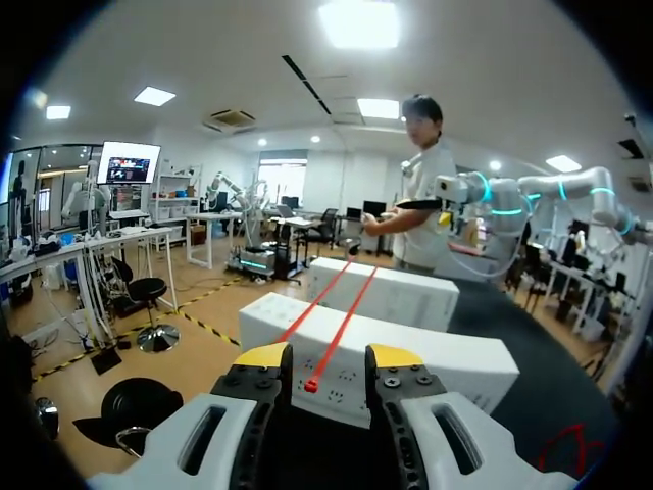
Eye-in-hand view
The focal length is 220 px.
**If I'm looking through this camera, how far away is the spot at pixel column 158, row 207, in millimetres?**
3122 millimetres

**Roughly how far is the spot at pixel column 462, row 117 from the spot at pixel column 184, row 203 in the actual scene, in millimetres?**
5482 millimetres

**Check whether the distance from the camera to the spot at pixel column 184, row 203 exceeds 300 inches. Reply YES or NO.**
NO

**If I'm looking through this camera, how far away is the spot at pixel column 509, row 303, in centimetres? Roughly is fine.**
56 centimetres

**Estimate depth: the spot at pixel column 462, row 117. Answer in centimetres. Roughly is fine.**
236 centimetres

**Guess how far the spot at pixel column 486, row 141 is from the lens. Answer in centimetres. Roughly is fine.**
283 centimetres

